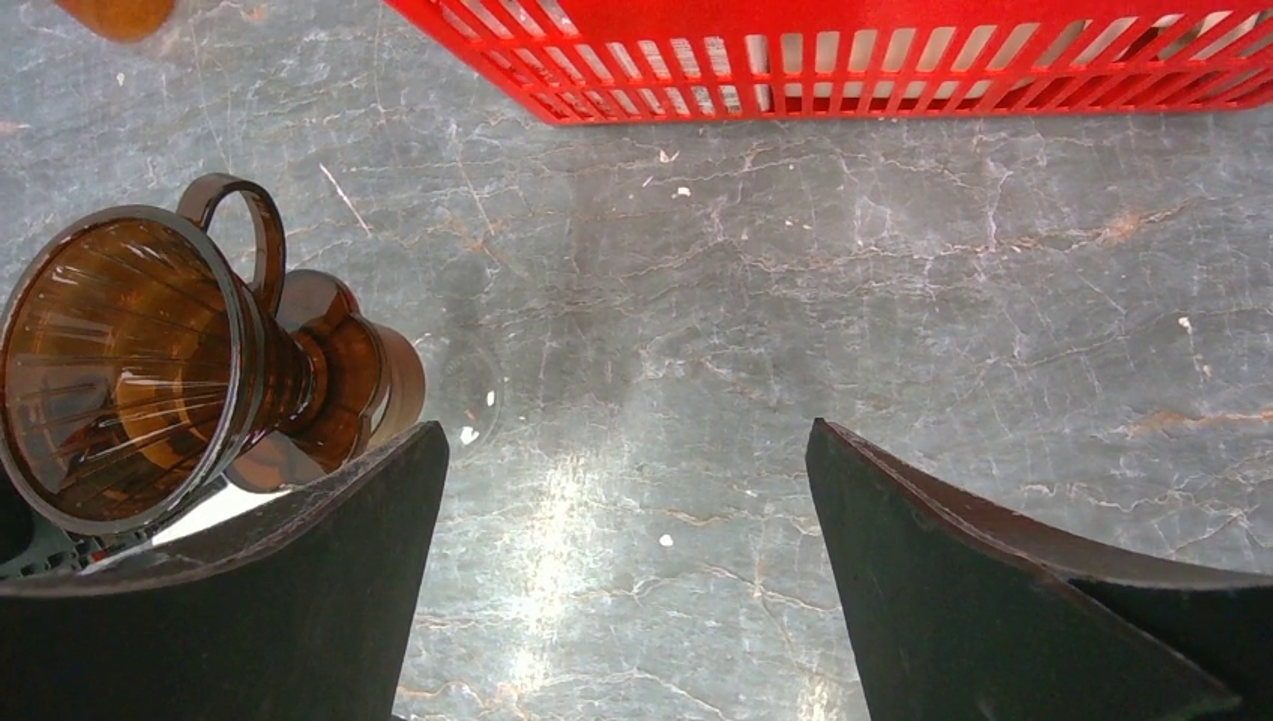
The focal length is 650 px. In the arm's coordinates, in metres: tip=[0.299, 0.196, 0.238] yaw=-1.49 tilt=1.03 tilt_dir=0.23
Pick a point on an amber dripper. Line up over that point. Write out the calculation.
Amber dripper: at (188, 374)
Spot straight below the gripper: (722, 442)
Error right in the picture ≈ -0.197 m
Error up in the picture ≈ 0.028 m
Picture right, in the arm's axes = (cos(yaw), sin(yaw)) = (cos(-1.49), sin(-1.49)) = (0.081, -0.997)
Picture up, in the arm's axes = (-sin(yaw), cos(yaw)) = (0.997, 0.081)
Move = error right · picture right + error up · picture up = -0.197 · (0.081, -0.997) + 0.028 · (0.997, 0.081) = (0.012, 0.199) m
New position = tip + move = (0.299, 0.196) + (0.012, 0.199) = (0.311, 0.395) m
Distance to move = √(0.012² + 0.199²) = 0.199 m
Lined up already (within 0.02 m)? 0.199 ≥ 0.02, so no
